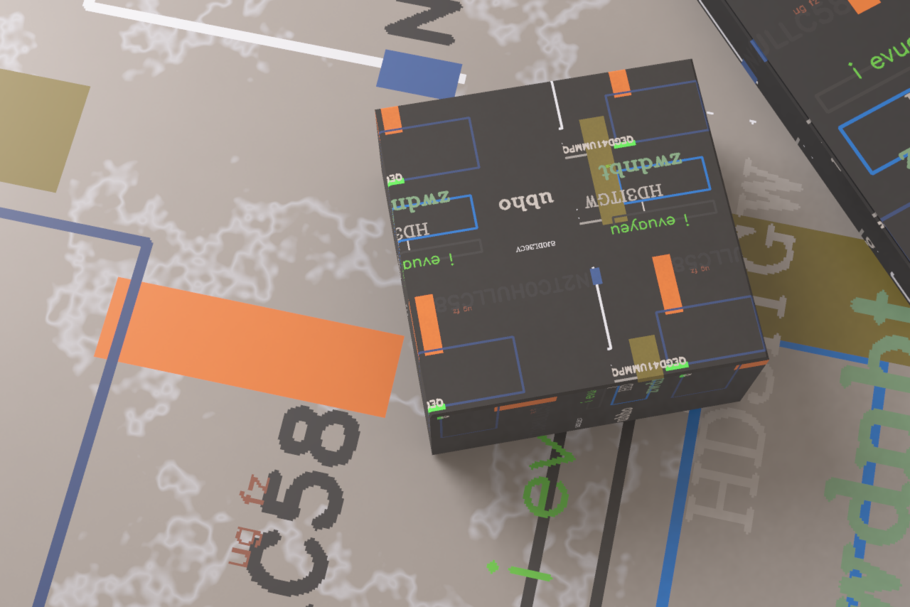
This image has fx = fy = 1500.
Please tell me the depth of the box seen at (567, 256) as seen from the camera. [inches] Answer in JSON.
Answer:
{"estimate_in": 17.4}
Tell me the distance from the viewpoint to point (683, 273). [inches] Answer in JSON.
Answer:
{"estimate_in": 17.4}
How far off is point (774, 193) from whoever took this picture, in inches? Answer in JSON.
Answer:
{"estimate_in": 19.7}
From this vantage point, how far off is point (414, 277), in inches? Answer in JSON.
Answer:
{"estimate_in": 17.3}
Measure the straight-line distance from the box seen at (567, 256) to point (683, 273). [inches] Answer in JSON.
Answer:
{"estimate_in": 1.4}
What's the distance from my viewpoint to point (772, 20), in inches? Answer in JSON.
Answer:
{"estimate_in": 19.8}
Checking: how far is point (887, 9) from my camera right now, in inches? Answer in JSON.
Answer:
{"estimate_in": 19.9}
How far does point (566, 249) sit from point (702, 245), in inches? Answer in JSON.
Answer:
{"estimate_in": 1.6}
